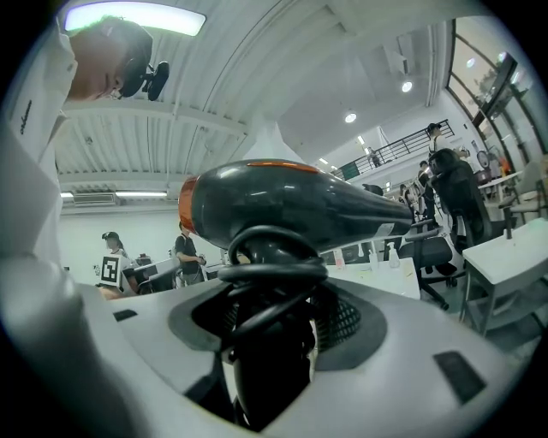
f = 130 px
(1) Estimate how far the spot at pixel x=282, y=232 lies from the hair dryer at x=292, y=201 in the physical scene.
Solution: 2.3 centimeters
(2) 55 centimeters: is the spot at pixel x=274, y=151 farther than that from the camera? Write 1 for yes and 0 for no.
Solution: 1
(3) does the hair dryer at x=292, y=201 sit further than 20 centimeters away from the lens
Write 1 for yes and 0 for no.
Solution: 0
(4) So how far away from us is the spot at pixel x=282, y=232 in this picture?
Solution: 8.8 centimeters
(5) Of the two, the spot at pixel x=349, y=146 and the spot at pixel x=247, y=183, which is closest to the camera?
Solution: The spot at pixel x=247, y=183
